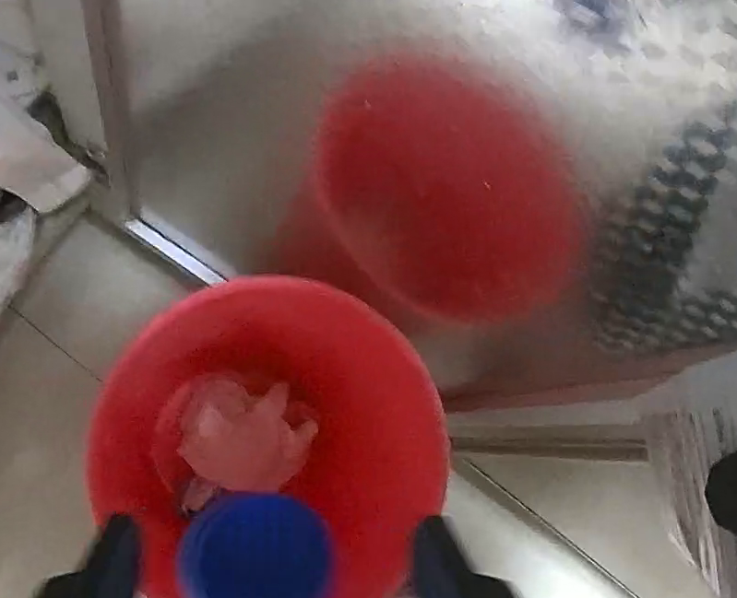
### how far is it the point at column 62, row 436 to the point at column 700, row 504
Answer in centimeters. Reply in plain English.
Approximately 53 centimeters.

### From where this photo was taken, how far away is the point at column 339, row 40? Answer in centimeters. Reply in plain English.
18 centimeters from the camera.

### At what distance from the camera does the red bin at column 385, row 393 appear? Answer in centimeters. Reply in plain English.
It's roughly 38 centimeters from the lens.

